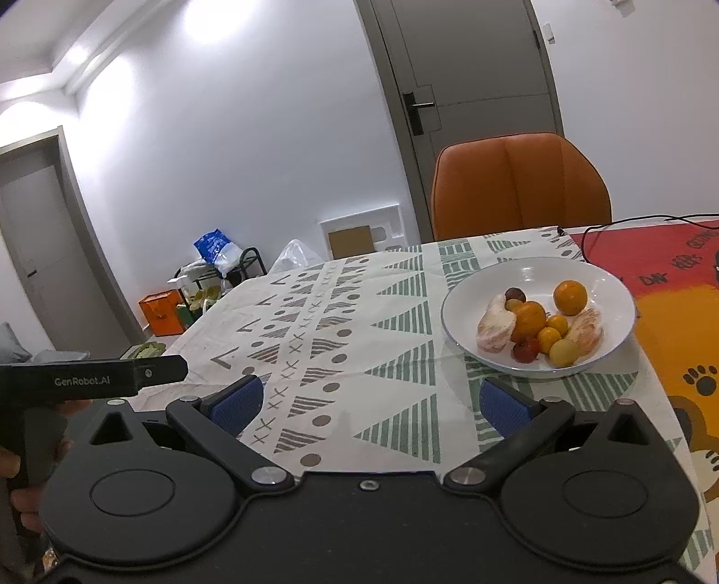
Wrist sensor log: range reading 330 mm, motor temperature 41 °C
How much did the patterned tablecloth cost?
The photo can't tell me what the tablecloth cost.
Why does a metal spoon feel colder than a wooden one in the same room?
Metal conducts heat away from your hand faster than wood does.
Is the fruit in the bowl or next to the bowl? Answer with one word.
In
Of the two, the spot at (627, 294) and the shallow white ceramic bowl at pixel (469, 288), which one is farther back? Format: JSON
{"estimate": "shallow white ceramic bowl at pixel (469, 288)"}
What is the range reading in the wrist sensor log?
The range reading is 330 mm.
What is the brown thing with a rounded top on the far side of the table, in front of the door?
It is the back of a chair.
